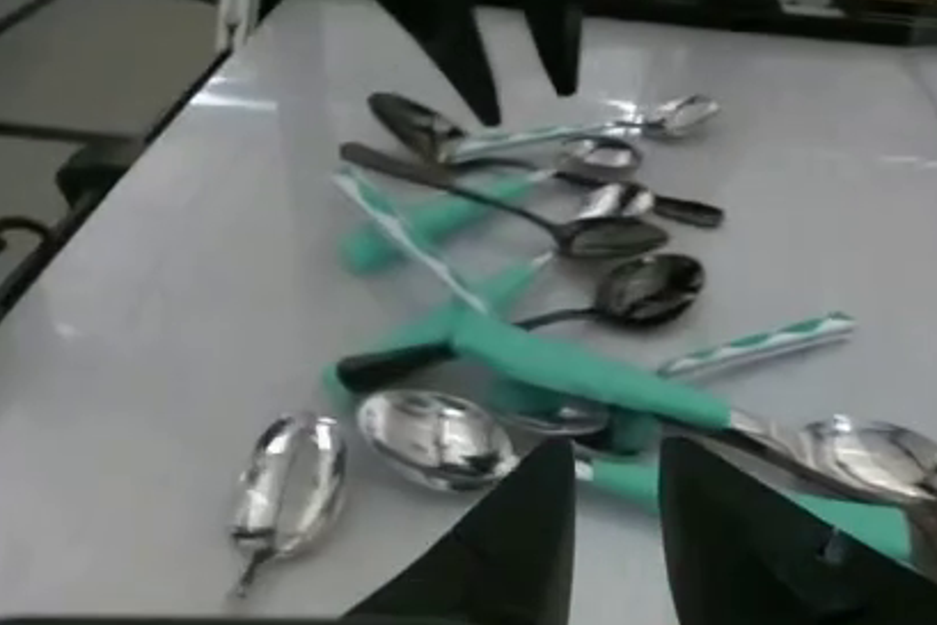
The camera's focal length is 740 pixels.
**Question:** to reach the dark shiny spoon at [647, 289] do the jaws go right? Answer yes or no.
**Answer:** Yes

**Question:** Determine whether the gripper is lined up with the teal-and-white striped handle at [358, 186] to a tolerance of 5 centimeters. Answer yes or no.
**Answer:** No

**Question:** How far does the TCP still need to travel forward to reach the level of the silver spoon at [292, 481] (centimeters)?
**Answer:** ~11.4 centimeters

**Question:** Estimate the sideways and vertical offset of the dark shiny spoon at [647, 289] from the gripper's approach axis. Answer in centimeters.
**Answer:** 3.5 centimeters to the right / 4.0 centimeters down

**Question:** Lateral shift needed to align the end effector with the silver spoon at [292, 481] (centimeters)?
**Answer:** 9.3 centimeters to the left

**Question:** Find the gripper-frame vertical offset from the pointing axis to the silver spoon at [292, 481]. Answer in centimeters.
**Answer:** 7.4 centimeters down

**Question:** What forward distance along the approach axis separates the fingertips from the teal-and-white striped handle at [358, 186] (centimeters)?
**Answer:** ~24.9 centimeters

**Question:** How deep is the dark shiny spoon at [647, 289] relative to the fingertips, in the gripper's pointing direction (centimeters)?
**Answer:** ~22.0 centimeters

